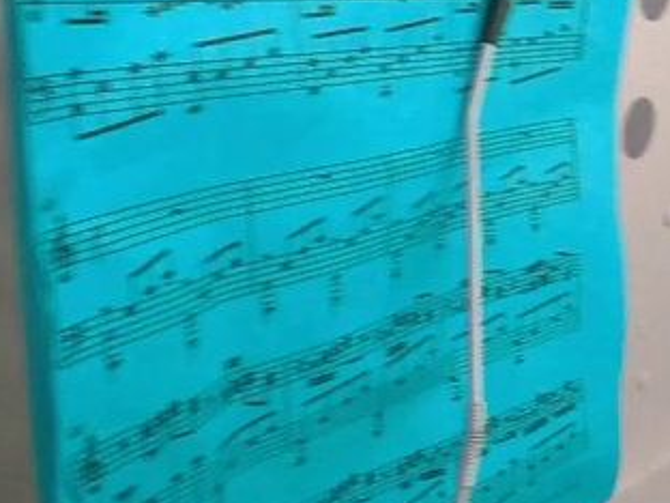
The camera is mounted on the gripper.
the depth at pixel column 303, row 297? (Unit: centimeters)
18.7 centimeters

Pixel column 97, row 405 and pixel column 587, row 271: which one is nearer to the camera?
pixel column 97, row 405

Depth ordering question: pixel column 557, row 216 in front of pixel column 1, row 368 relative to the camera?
yep

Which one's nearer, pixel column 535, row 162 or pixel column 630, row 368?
pixel column 535, row 162

